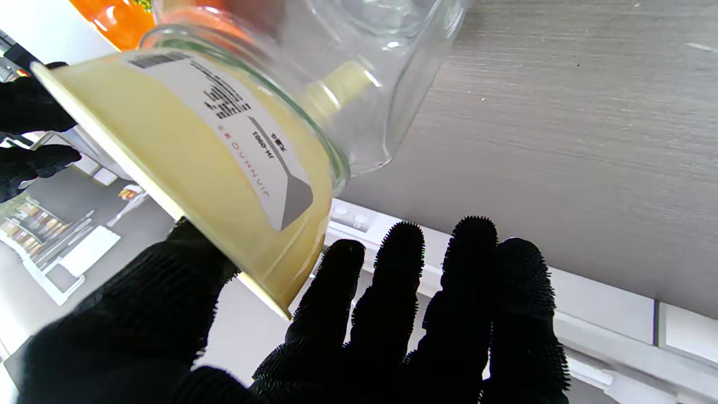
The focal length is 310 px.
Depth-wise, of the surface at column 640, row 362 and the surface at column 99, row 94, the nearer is the surface at column 99, row 94.
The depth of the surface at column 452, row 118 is 262 millimeters.
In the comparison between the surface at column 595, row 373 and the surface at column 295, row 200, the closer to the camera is the surface at column 295, row 200.
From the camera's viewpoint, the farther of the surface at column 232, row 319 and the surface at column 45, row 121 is the surface at column 232, row 319.
